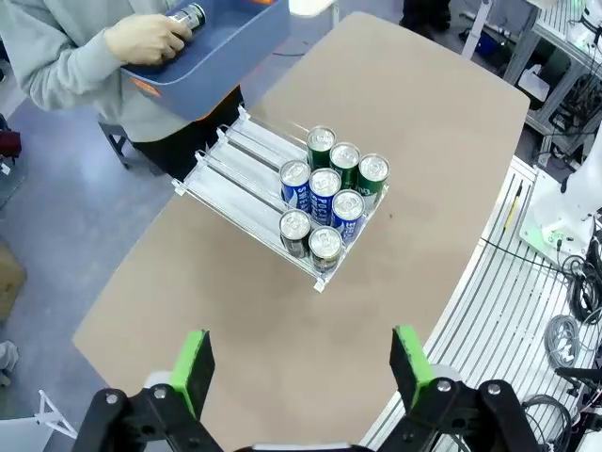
Prompt: left or right: which way does the rack @ (235,179) go to reach the Pepsi can @ (348,202)?
Response: Right

Prompt: Which way, left or right, should the Pepsi can @ (348,202) be dragged across the image to reach the blue bin @ (243,30)?
Response: Left

Prompt: Is the Pepsi can @ (348,202) wider than 0.08 metres across?
Response: No

Prompt: hey, quick one: if someone slid the blue bin @ (243,30) over to the rack @ (235,179), would it be getting closer to the camera or farther from it?
Response: Farther

Prompt: Tell me whether the blue can @ (295,171) needs to go down or up in the image to reach the blue bin @ (243,30).
Response: Up

Prompt: Ignoring left and right, is the blue bin @ (243,30) up or down from the rack @ (235,179) in the picture?
Response: Up

